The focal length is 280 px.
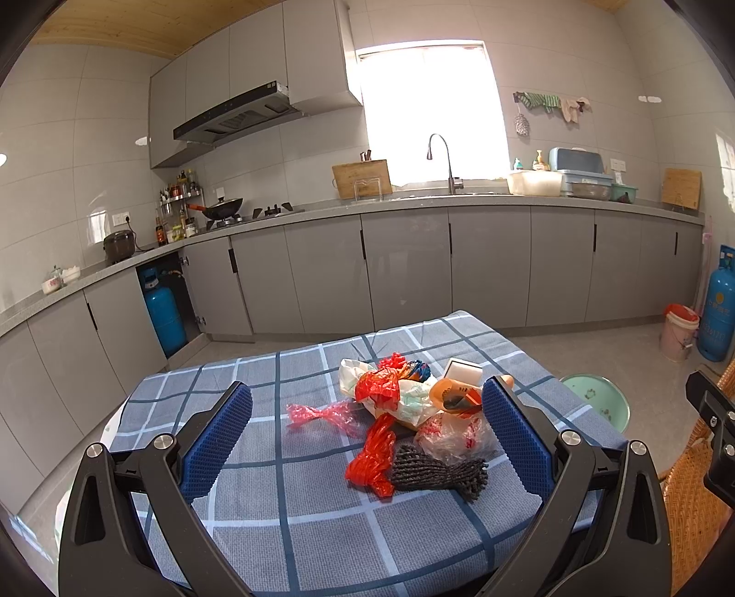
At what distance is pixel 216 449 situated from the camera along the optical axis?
7.9 cm

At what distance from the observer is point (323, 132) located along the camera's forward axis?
173.1 cm

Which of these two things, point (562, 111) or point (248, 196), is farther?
point (248, 196)

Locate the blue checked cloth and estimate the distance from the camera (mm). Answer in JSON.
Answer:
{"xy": [294, 515], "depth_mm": 267}

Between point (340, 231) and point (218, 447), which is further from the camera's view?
point (340, 231)

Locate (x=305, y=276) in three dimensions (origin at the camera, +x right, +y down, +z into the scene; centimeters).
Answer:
(-32.1, -13.8, 154.0)

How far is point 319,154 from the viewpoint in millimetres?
1795

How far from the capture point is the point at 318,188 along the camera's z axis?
188.6cm

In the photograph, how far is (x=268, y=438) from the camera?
0.40 meters

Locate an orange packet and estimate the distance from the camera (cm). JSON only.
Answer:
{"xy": [453, 395], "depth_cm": 31.0}

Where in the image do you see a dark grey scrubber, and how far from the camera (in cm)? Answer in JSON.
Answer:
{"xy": [437, 471], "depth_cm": 28.7}

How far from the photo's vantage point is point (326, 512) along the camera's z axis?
271mm

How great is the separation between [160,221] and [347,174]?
5.365 ft

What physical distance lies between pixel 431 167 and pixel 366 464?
1.81 metres

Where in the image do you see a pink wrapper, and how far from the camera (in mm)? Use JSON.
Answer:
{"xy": [317, 413], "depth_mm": 410}

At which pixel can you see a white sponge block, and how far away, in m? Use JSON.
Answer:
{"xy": [463, 371], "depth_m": 0.427}

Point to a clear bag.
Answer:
(455, 436)

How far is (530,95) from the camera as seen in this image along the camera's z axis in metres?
1.27

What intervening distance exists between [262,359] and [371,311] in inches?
37.47

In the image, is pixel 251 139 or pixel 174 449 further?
pixel 251 139

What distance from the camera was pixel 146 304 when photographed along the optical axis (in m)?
1.47

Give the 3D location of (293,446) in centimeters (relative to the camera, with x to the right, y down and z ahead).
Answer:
(-10.7, 22.0, 38.3)

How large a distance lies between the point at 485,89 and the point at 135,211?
8.999 feet
